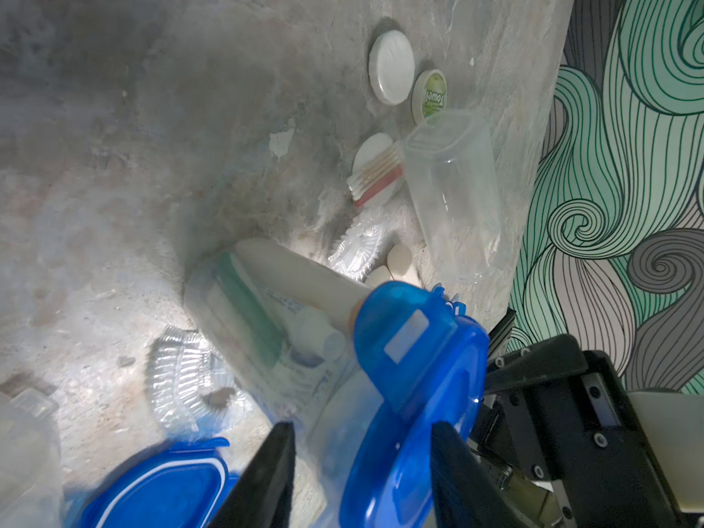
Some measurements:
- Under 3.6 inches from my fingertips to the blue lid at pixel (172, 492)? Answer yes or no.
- No.
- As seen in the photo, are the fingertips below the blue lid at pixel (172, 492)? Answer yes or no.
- No.
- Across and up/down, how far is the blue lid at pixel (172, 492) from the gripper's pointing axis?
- Left 4.9 inches / down 5.2 inches.
